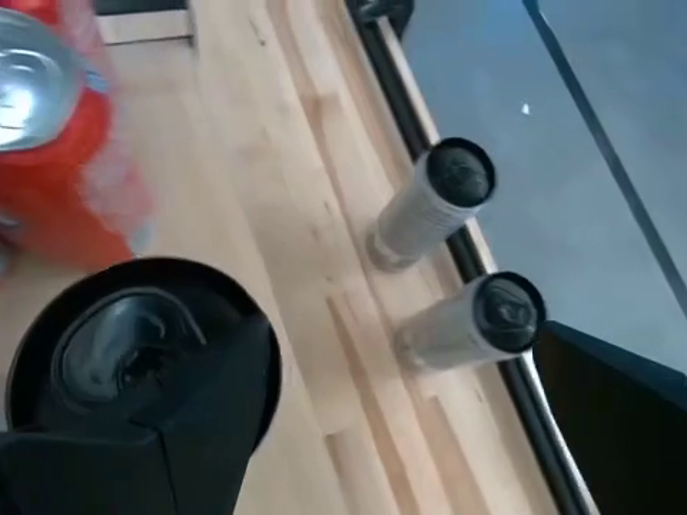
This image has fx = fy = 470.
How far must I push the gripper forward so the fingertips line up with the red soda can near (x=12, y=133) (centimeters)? 4.9 centimeters
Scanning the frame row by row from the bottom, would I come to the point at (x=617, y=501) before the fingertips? yes
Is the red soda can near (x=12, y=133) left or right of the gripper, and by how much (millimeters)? 120 millimeters left
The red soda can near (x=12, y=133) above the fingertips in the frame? yes
